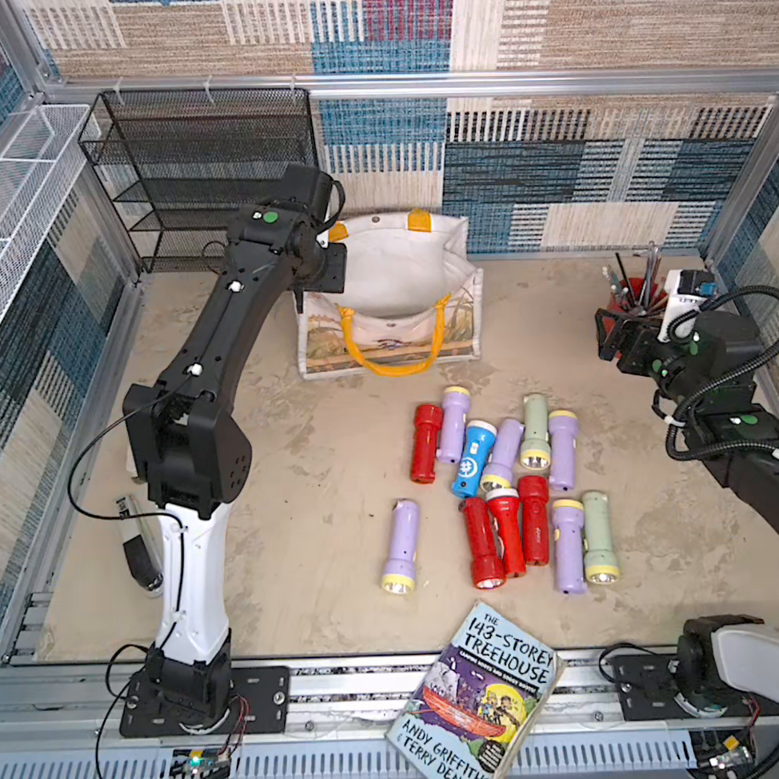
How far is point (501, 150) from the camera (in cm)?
109.1
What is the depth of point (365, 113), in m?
1.028
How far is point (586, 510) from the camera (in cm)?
87.0
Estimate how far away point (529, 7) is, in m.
0.882
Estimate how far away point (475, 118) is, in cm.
103.8
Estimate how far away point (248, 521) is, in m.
0.898
